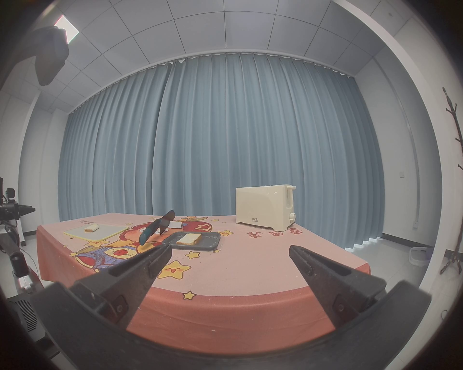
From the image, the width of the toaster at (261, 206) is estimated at fifteen centimetres.
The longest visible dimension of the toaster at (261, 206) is twenty-three centimetres.
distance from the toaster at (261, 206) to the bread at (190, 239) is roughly twenty-seven centimetres
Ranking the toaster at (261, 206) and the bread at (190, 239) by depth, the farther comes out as the toaster.
